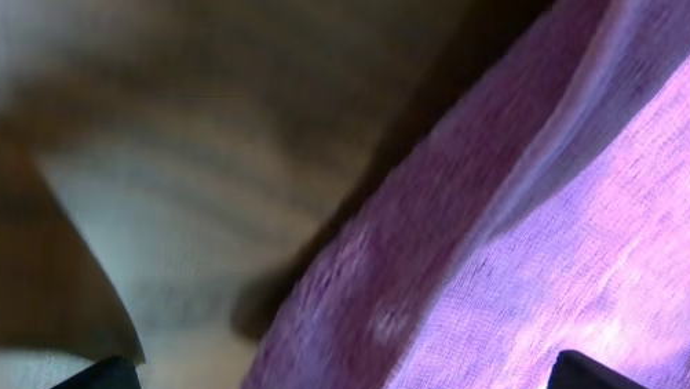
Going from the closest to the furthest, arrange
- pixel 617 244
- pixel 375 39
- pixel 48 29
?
pixel 48 29 → pixel 375 39 → pixel 617 244

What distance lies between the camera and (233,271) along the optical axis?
9.7 cm

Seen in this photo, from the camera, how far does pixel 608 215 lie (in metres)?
0.141

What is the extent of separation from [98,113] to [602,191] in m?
0.134

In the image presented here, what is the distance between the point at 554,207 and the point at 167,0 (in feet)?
0.369

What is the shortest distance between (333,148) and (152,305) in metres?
0.051

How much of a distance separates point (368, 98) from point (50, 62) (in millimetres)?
55

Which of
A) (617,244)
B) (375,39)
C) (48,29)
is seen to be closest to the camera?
(48,29)

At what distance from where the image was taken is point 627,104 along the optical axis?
80 mm

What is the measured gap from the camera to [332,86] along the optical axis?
0.286ft

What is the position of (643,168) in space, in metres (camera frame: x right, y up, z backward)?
(0.091, 0.008, -0.137)

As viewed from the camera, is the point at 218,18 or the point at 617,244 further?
the point at 617,244

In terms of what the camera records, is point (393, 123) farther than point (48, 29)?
Yes

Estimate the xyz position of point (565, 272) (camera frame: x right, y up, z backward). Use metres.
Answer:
(0.072, -0.026, -0.147)

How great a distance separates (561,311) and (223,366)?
11.6cm

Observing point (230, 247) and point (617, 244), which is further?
point (617, 244)

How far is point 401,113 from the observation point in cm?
9.7

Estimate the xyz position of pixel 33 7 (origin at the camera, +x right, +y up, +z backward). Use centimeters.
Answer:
(-4.4, 2.6, -6.3)

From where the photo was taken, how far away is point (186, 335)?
101 mm

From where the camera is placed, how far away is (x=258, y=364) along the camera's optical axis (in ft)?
0.304

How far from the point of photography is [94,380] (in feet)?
0.255

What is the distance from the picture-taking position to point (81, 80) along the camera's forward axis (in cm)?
6.9

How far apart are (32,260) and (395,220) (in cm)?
6.8
